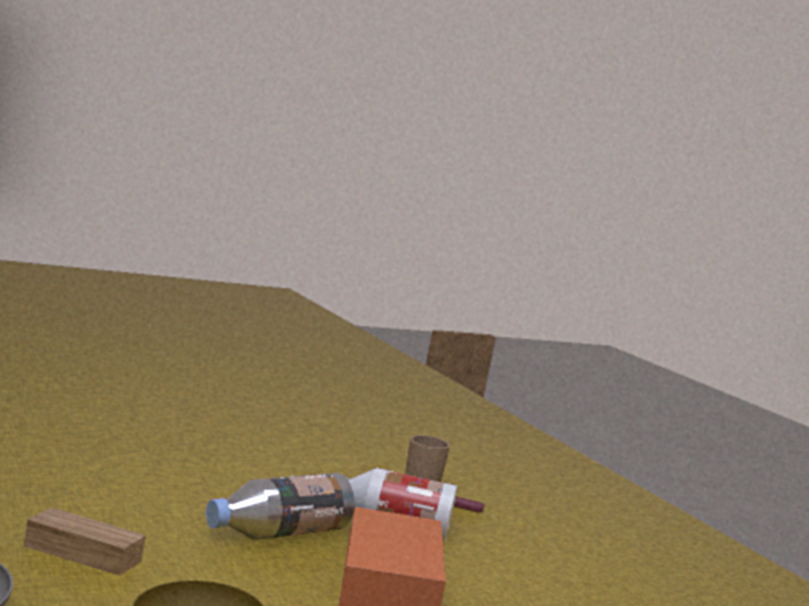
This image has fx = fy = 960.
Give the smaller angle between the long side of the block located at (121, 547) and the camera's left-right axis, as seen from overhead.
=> 17°
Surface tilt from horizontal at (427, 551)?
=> 0°
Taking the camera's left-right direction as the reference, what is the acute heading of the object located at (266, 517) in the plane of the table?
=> 36°
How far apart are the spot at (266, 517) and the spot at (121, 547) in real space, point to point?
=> 6.3 in
